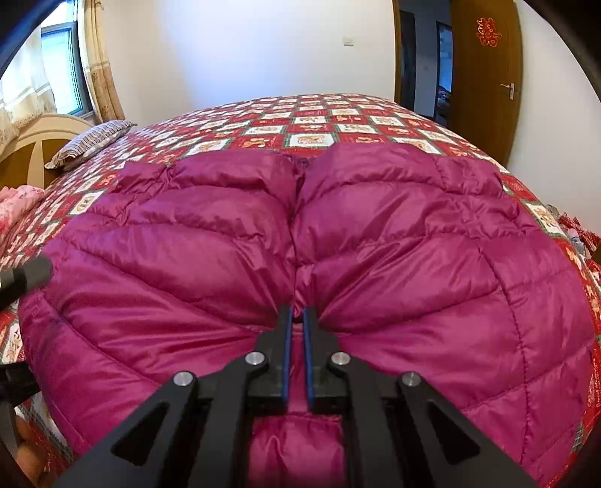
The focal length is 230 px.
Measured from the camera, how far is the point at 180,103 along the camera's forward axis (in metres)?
1.532

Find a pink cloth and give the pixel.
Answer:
(18,199)

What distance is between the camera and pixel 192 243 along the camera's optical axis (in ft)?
0.397

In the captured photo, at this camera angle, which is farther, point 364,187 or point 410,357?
point 364,187

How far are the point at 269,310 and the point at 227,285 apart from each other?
0.025 m

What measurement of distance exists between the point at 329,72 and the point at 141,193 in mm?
1974

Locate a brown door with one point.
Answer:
[484, 75]

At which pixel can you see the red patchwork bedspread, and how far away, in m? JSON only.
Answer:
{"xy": [319, 124], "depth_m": 0.439}

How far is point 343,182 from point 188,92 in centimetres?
213.1

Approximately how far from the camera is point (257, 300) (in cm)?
11.8

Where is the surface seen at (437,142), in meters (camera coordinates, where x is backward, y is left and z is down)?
(-0.350, -0.283, -0.222)

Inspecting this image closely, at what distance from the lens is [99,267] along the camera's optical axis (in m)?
0.117

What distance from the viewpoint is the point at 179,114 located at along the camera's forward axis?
5.256ft

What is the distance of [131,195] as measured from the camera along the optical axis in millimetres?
191

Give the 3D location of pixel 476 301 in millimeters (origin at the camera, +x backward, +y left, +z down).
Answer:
(-99, -104, 26)

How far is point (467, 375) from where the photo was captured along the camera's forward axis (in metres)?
0.079

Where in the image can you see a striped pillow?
(90,142)

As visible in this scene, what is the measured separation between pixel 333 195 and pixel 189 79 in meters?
2.129

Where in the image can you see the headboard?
(33, 139)

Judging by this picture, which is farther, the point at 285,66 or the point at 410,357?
the point at 285,66

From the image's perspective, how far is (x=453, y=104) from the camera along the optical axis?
5.240 ft

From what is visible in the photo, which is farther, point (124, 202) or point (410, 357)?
point (124, 202)
